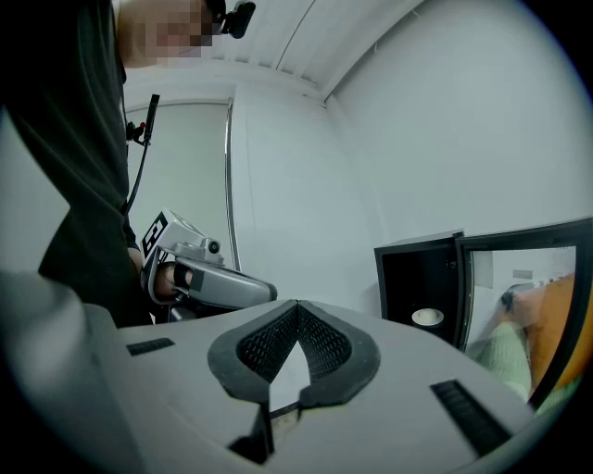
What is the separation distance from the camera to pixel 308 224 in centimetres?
90.2

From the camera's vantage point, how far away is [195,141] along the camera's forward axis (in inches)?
30.46

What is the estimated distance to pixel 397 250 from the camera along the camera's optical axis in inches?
20.88

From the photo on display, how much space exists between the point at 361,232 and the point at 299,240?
0.585 meters

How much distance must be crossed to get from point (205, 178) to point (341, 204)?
996 mm

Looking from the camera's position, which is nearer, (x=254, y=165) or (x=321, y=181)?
(x=254, y=165)

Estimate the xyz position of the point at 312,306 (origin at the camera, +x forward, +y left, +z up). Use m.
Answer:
(0.095, -0.010, -0.052)

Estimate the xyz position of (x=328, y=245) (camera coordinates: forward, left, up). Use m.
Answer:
(0.937, -0.203, -0.074)

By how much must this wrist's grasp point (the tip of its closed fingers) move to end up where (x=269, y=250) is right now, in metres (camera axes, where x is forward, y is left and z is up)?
(0.652, 0.154, -0.032)

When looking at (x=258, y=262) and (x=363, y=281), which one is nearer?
(x=258, y=262)

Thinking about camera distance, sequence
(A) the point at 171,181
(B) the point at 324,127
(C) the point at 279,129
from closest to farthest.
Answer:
(A) the point at 171,181
(C) the point at 279,129
(B) the point at 324,127

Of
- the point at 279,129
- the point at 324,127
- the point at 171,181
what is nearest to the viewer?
the point at 171,181

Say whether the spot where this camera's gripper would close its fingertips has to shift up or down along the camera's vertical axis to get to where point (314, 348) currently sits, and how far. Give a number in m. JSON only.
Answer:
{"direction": "down", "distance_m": 0.027}

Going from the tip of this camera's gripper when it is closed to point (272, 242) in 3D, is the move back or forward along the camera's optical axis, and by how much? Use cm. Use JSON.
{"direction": "forward", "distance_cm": 67.1}

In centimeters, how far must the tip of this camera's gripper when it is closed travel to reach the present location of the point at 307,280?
74.7

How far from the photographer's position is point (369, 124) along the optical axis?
1.027m

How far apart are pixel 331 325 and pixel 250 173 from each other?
2.948 feet

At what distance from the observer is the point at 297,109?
1135mm

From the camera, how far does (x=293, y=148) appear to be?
3.233 feet

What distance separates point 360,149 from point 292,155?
693 mm

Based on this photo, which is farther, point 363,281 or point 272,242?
point 363,281

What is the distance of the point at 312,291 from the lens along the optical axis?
2.682 ft

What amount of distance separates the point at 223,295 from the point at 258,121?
1.257m

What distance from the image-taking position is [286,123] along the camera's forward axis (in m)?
1.021

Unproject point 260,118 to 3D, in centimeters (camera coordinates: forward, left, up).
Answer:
(92.1, 30.4, 94.5)

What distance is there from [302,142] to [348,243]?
905 millimetres

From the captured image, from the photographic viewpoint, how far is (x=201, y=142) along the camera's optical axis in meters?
0.792
